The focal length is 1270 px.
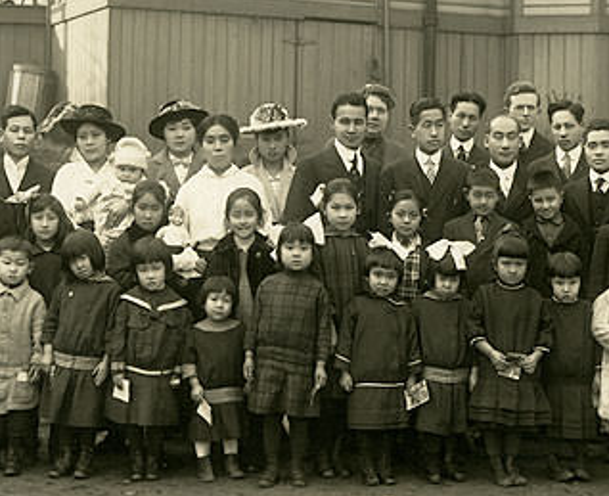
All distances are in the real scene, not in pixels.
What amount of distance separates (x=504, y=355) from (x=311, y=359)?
99cm

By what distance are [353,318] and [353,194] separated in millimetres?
704

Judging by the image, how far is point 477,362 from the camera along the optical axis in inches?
259

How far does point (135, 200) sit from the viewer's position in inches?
262

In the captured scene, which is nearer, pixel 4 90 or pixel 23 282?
pixel 23 282

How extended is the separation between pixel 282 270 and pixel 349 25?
24.3ft

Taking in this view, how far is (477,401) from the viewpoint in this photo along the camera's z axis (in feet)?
21.4

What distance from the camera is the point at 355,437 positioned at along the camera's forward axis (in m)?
7.01

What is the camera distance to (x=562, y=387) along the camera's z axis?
661 centimetres

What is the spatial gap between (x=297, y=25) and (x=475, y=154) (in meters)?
6.06

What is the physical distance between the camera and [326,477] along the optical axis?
21.7ft

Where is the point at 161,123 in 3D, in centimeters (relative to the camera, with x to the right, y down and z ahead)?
(-83, -73, 741)

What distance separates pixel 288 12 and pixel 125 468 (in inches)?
295

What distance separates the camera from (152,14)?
1262cm

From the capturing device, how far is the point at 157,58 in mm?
12668

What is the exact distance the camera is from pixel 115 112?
12.5m

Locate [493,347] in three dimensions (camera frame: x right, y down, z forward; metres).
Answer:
(0.96, 0.51, 6.50)

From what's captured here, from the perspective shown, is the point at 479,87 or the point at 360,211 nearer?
the point at 360,211

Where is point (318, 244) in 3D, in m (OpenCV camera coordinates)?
(0.08, -0.02, 6.68)

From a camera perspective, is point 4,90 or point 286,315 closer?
point 286,315

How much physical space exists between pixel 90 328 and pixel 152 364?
1.20ft
